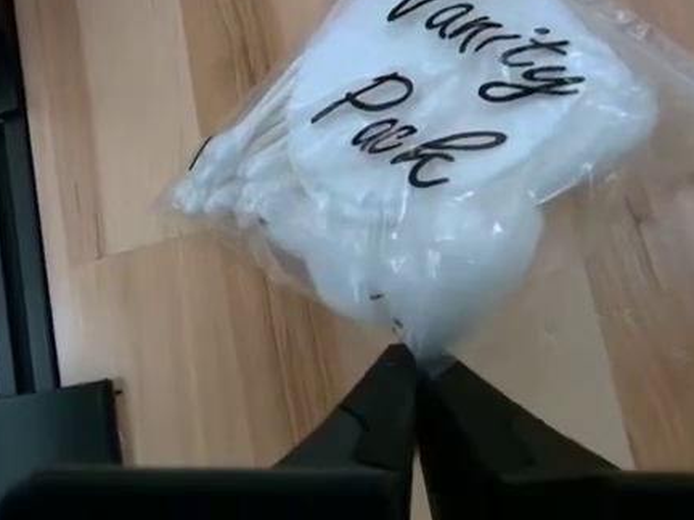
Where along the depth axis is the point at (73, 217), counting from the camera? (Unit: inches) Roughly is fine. approximately 6 in
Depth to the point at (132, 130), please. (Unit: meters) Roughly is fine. approximately 0.15 m
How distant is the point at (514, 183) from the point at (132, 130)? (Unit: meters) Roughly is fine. approximately 0.11 m
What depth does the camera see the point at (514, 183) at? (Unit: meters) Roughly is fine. approximately 0.09 m
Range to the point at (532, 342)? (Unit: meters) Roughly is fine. approximately 0.12 m
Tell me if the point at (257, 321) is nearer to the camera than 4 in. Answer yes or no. no
